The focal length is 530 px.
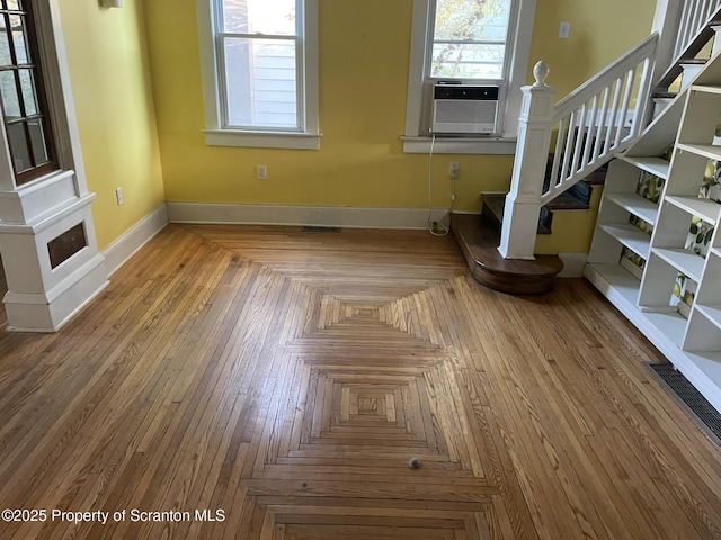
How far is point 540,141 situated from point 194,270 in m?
2.42

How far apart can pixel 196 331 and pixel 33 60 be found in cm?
164

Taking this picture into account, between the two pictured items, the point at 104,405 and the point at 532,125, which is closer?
the point at 104,405

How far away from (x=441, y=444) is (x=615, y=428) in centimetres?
75

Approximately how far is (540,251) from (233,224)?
2520 mm

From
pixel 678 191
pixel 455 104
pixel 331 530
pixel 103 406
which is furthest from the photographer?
pixel 455 104

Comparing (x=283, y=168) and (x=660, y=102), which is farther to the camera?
(x=283, y=168)

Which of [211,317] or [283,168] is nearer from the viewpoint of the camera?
[211,317]

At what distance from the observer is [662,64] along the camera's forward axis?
10.8 ft

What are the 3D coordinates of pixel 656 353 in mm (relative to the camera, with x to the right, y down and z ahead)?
(1551, 440, 2801)

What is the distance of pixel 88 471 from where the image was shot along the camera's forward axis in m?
1.91

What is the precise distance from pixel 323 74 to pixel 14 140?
2280 millimetres

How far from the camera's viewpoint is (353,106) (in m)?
4.28

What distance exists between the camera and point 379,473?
1961 mm

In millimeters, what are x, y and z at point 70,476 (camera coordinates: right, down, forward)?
(-1026, 731, 1890)

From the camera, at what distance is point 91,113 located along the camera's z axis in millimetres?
3268

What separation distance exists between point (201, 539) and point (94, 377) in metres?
1.11

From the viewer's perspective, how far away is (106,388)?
7.79 feet

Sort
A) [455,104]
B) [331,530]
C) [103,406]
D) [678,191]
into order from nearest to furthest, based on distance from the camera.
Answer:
1. [331,530]
2. [103,406]
3. [678,191]
4. [455,104]

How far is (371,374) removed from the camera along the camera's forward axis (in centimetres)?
256

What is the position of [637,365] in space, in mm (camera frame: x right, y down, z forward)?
(1397, 481, 2697)

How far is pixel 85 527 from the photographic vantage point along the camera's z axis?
5.58 ft

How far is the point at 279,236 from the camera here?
4.37 metres
